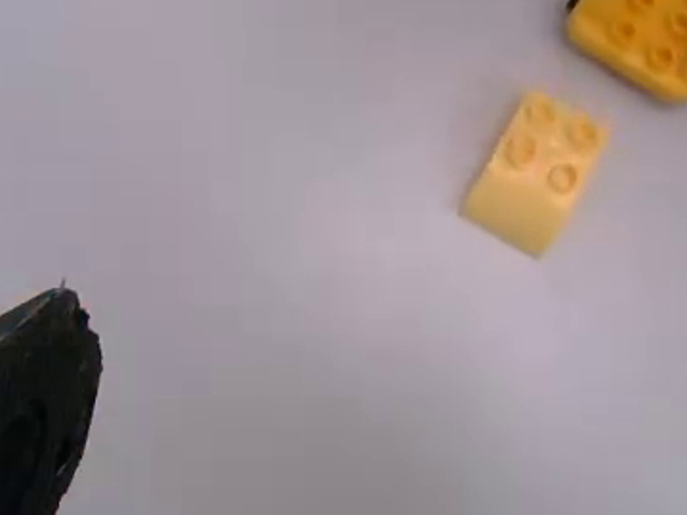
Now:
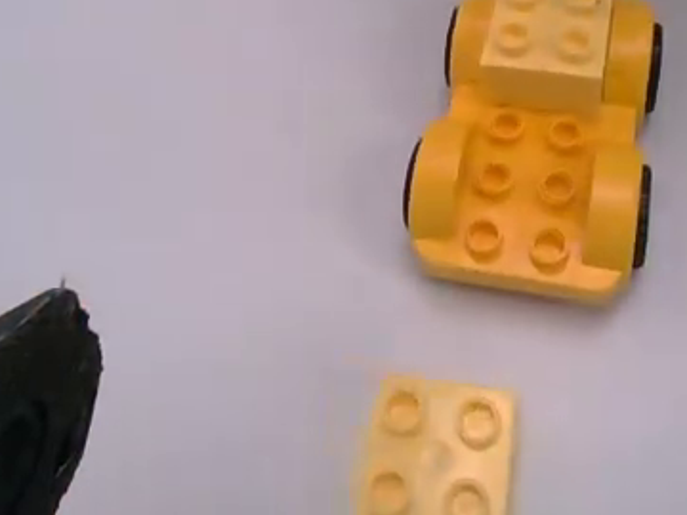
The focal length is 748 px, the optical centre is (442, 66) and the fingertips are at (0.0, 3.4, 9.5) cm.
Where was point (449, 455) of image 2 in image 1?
[561, 146]
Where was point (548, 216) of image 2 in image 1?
[668, 38]
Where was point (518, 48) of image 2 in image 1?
out of view
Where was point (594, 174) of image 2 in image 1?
out of view
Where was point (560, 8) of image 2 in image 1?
out of view
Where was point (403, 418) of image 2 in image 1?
[539, 117]
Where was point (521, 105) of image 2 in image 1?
out of view
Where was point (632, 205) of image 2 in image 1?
out of view
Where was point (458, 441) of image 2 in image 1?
[569, 141]
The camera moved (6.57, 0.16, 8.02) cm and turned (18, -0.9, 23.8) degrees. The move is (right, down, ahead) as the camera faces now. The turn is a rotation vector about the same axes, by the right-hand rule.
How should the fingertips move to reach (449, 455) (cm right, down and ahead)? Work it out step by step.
In image 1: (561, 146)
Lens distortion: small
Without the rotation = (561, 146) rotated by (-18, 0.9, -23.8) degrees = (657, 329)
Parallax in x = 657 − 449 = 208 px
Pixels from centre = 657 − 442 = 215 px
Depth = (focal length × move right − pixels from centre × move ahead) ÷ parallax = (748 × 6.57 − 215 × 8.02) ÷ 208 = (4914.36 − 1724.3) ÷ 208 = 3190.06 ÷ 208 = 15.3 cm
Right of the camera = (x − centre x) × depth ÷ focal length = (449 − 442) × 15.3 ÷ 748 = 0.1 cm
Down from the camera = (y − centre y) × depth ÷ focal length = (455 − 66) × 15.3 ÷ 748 = 8.0 cm
Offset = (right, down, depth) − fingertips = (0.1, 8.0, 15.3) − (0.0, 3.4, 9.5) = (0.1, 4.6, 5.8) cm
Between the fingers? no
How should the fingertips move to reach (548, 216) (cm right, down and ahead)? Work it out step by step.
In image 1: (668, 38)
Lens distortion: small
Without the rotation = (668, 38) rotated by (-18, 0.9, -23.8) degrees = (703, 176)
Parallax in x = 703 − 548 = 155 px
Pixels from centre = 703 − 442 = 261 px
Depth = (focal length × move right − pixels from centre × move ahead) ÷ parallax = (748 × 6.57 − 261 × 8.02) ÷ 155 = (4914.36 − 2093.22) ÷ 155 = 2821.14 ÷ 155 = 18.2 cm
Right of the camera = (x − centre x) × depth ÷ focal length = (548 − 442) × 18.2 ÷ 748 = 2.6 cm
Down from the camera = (y − centre y) × depth ÷ focal length = (216 − 66) × 18.2 ÷ 748 = 3.6 cm
Offset = (right, down, depth) − fingertips = (2.6, 3.6, 18.2) − (0.0, 3.4, 9.5) = (2.6, 0.2, 8.7) cm
Between the fingers? no
